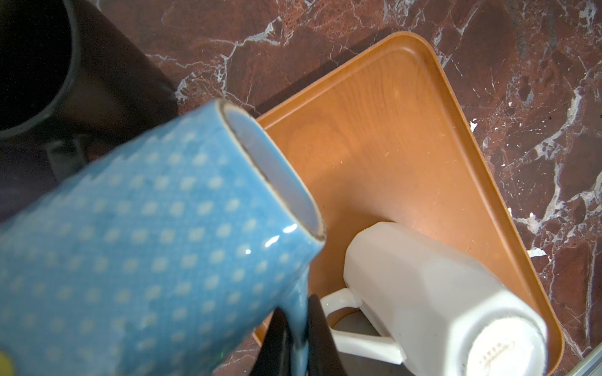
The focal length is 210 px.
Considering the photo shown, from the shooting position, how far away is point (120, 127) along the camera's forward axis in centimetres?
12.6

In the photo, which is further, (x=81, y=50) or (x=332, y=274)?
(x=332, y=274)

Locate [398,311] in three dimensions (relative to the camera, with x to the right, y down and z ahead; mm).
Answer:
(58, 69, 124)

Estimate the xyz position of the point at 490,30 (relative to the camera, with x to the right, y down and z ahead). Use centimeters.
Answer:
(19.9, -15.3, 22.0)

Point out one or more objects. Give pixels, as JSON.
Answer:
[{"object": "dotted mug", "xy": [155, 243]}]

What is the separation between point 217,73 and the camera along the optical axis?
0.604 feet

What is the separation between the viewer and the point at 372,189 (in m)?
0.21

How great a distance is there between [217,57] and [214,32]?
0.064ft

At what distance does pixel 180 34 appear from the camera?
7.03 inches

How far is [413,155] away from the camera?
8.31 inches

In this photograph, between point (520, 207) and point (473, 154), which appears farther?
point (520, 207)

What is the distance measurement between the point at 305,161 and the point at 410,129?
11.0 cm

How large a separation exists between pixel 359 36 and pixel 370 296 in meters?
0.21

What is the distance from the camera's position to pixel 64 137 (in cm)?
10.1

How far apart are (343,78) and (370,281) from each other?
16.5 centimetres

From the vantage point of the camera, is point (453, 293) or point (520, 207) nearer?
point (453, 293)

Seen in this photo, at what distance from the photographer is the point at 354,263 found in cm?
18.5

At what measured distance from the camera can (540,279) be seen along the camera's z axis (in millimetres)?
244
